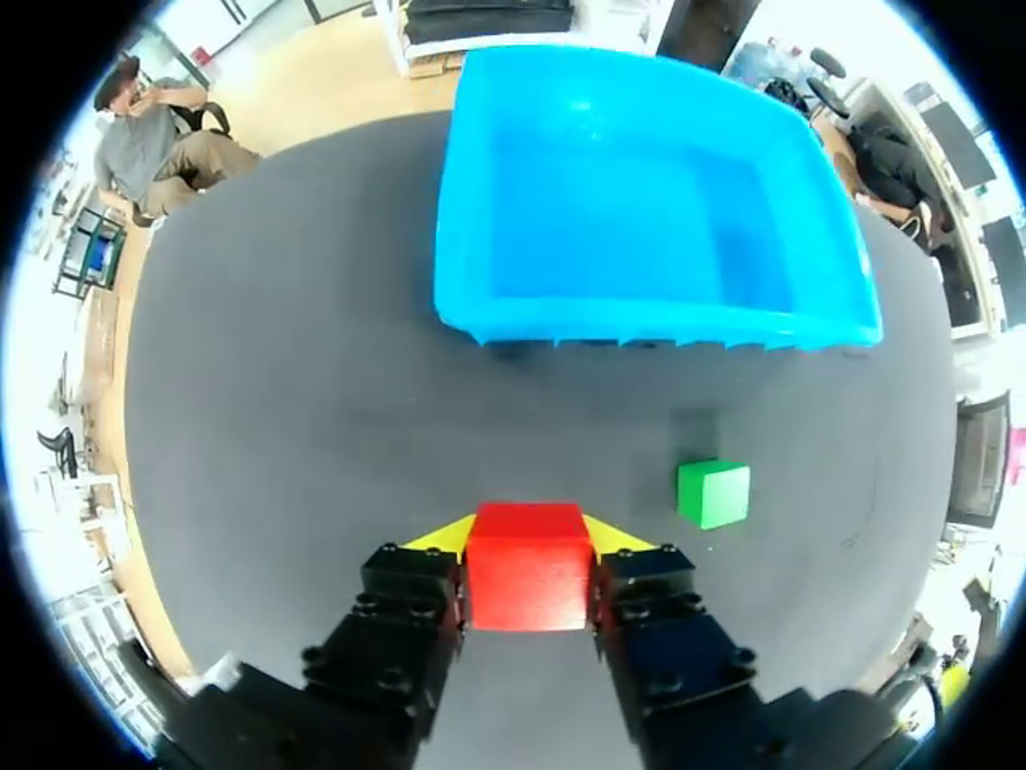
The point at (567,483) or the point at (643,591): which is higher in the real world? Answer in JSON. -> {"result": "point at (643,591)"}
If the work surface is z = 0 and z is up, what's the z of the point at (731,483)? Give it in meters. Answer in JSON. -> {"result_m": 0.029}
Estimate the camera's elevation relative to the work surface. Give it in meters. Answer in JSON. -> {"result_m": 0.171}
